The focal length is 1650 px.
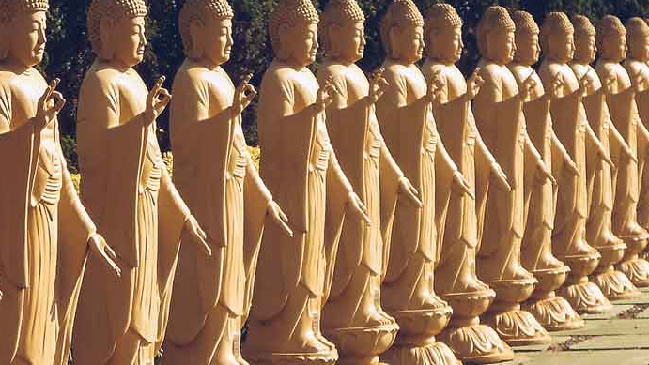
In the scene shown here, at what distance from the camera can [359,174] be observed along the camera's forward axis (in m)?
9.11

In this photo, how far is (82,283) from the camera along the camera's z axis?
706cm

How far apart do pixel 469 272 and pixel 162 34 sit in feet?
12.5

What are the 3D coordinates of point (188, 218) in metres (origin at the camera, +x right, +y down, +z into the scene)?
(-0.60, 0.16, 7.26)

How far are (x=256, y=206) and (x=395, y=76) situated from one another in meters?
2.15

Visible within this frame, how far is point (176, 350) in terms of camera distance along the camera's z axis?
779 cm

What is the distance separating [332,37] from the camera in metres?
9.25

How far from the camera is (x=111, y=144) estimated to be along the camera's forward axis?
6.99 meters

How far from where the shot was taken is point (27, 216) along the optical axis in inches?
248

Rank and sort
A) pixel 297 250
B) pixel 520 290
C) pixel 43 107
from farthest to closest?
pixel 520 290, pixel 297 250, pixel 43 107

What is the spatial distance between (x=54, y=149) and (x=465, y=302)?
4.57 meters

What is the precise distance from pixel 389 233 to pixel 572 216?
3442 mm

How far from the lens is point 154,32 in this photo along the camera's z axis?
1283 cm

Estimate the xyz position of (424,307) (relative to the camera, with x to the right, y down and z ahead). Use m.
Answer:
(0.60, 0.74, 9.85)

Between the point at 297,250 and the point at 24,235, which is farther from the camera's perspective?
the point at 297,250

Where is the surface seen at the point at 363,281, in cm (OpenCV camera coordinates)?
(21, 55, 914)

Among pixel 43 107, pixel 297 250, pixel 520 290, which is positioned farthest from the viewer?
pixel 520 290

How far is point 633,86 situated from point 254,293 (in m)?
6.88

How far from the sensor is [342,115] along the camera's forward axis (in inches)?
361

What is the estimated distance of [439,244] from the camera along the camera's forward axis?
10.4 meters

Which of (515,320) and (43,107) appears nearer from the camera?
(43,107)

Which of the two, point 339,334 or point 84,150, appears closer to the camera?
point 84,150

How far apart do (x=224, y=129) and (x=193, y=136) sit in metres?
0.15
